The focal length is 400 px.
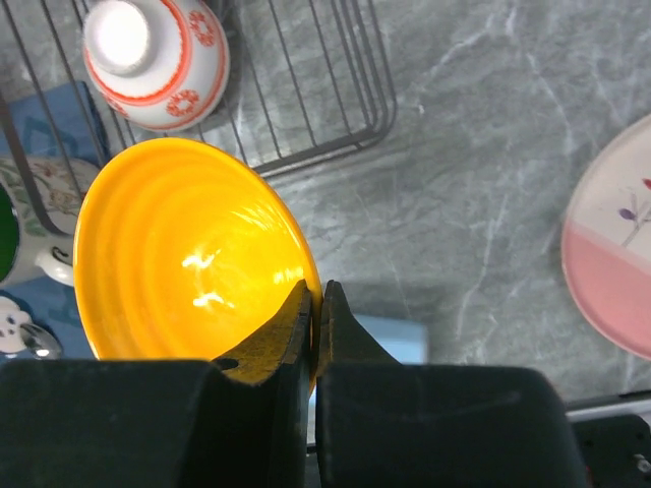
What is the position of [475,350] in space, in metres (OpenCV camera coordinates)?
(0.127, 0.097, 0.357)

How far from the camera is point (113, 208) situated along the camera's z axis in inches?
6.87

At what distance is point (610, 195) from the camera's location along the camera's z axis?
12.27 inches

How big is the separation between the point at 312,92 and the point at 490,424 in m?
0.341

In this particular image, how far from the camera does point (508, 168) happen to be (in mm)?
327

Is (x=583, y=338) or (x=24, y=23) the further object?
(x=24, y=23)

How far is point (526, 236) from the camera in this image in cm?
33.4

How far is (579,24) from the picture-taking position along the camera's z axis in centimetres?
30.2

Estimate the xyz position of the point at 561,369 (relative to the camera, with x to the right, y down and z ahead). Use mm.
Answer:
(201, 112, 348)

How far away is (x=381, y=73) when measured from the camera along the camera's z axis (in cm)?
32.9

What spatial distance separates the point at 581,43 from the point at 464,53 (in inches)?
3.43

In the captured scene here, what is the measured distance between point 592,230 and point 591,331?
0.090 meters

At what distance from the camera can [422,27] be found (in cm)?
31.8

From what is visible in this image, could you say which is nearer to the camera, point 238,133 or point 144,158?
point 144,158

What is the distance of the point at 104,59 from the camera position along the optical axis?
0.902 feet

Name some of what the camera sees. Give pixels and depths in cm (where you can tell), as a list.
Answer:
- black wire dish rack (326, 102)
- pink plate (615, 275): 32.1 cm
- orange bowl (188, 254): 19.3 cm

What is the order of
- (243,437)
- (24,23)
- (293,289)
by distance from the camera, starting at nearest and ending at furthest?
(243,437) → (293,289) → (24,23)

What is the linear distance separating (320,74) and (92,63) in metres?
0.173
